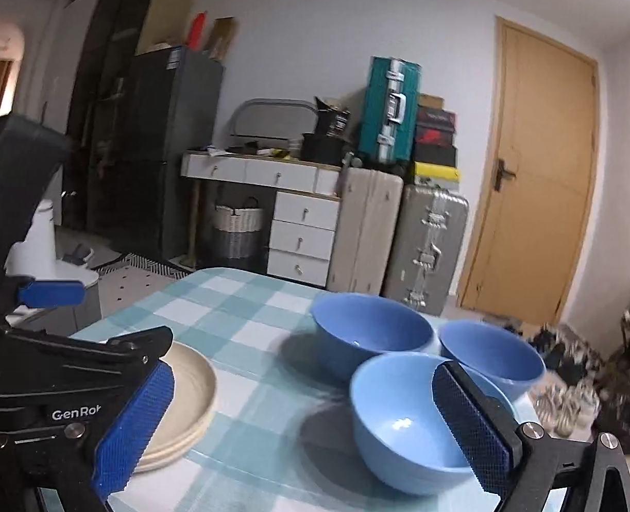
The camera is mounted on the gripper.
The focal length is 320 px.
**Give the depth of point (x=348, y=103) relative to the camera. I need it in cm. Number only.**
191.5

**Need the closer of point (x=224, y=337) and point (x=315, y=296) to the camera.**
point (x=224, y=337)

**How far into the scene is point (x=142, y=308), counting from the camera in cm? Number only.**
47.3

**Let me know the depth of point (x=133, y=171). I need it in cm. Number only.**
179.1

